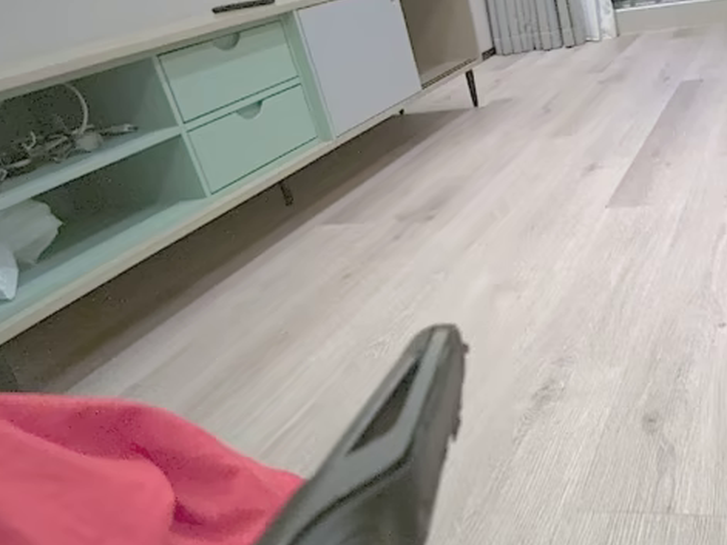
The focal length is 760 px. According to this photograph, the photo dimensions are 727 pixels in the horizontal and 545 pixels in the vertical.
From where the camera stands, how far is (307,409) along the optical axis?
120.2 centimetres

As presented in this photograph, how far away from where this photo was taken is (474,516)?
879 mm

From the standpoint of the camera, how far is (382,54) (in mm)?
2183

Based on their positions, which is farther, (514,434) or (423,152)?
(423,152)

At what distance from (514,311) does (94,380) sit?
0.73 meters

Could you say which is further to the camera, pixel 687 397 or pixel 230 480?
pixel 687 397

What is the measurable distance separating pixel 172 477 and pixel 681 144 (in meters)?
1.78

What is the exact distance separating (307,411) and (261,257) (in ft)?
2.36

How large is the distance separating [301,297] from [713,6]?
9.095 feet

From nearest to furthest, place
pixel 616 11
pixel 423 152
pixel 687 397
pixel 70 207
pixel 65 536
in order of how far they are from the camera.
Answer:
1. pixel 65 536
2. pixel 687 397
3. pixel 70 207
4. pixel 423 152
5. pixel 616 11

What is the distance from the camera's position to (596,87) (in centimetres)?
266.8

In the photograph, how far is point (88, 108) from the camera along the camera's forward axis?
5.489ft

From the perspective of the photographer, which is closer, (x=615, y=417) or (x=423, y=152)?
(x=615, y=417)

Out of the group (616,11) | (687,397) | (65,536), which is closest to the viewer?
(65,536)

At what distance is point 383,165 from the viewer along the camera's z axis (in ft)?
7.67

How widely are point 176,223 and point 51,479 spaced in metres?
1.36

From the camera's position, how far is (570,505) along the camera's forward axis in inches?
32.93

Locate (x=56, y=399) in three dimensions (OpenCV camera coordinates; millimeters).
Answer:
(-106, 45, 327)

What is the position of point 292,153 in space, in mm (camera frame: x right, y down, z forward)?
(-155, -276, 1913)

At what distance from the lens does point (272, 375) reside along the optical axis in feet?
4.39

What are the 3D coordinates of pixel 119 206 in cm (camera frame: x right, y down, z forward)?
(-47.0, -13.7, 176.7)

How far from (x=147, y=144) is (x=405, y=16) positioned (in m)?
1.19

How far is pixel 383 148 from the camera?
252.1 cm
